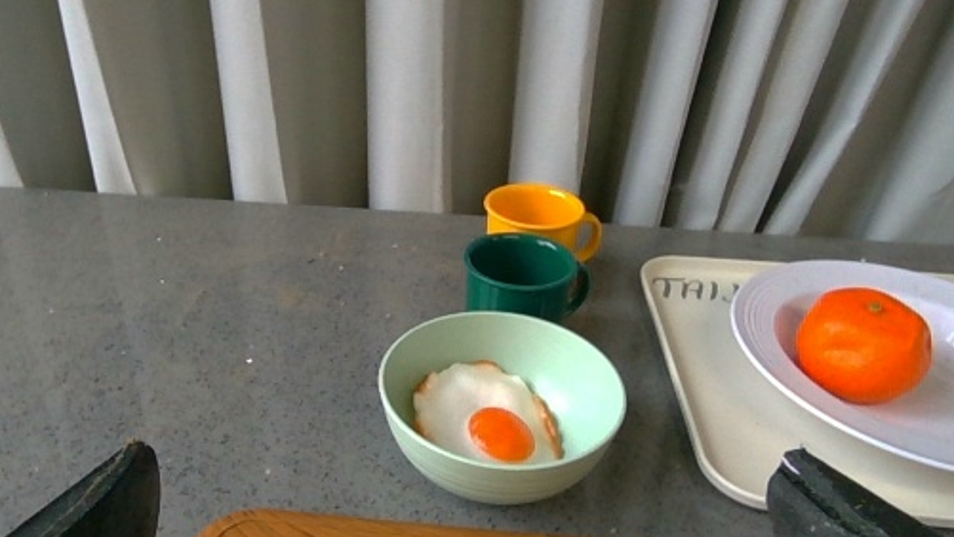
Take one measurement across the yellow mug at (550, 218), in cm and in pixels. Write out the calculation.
True size ≈ 9.7 cm
Edge pixels: (487, 199), (599, 233)
Apparent size = √((599 - 487)² + (233 - 199)²) = 117 px
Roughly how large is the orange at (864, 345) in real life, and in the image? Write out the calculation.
True size ≈ 7.0 cm
Edge pixels: (836, 393), (894, 297)
Apparent size = √((894 - 836)² + (393 - 297)²) = 112 px
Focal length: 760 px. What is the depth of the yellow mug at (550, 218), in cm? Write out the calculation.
Depth = focal length × true size / apparent size = 760 × 9.7 / 117 = 63.0 cm
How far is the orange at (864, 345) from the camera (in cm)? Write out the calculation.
Depth = focal length × true size / apparent size = 760 × 7.0 / 112 = 47.5 cm
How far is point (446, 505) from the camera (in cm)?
40.2
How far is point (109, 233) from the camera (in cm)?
67.2
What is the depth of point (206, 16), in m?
0.66
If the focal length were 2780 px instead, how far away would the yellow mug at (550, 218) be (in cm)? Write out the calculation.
Depth = focal length × true size / apparent size = 2780 × 9.7 / 117 = 230.5 cm
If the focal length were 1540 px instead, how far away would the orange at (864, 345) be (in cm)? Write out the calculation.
Depth = focal length × true size / apparent size = 1540 × 7.0 / 112 = 96.2 cm
